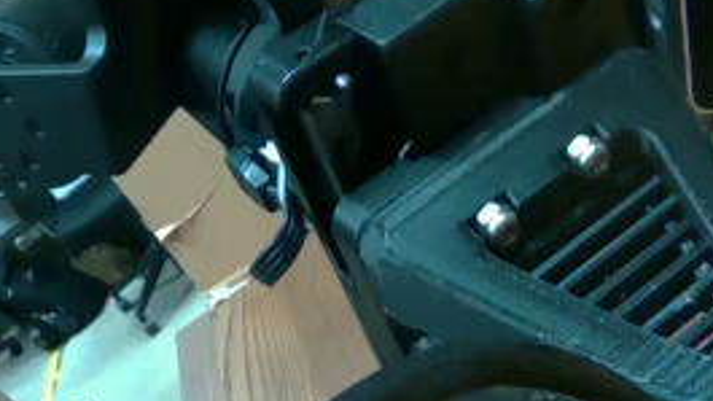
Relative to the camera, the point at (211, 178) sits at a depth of 98.1 cm.
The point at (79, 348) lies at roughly 340.9 cm from the camera.
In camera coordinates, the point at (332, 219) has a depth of 16.4 cm.
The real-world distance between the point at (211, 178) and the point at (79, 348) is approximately 268.0 cm.
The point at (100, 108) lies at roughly 23.3 cm from the camera.
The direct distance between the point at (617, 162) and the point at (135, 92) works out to 14.0 cm.
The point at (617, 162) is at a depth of 15.7 cm.
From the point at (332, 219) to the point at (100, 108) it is 9.9 cm.
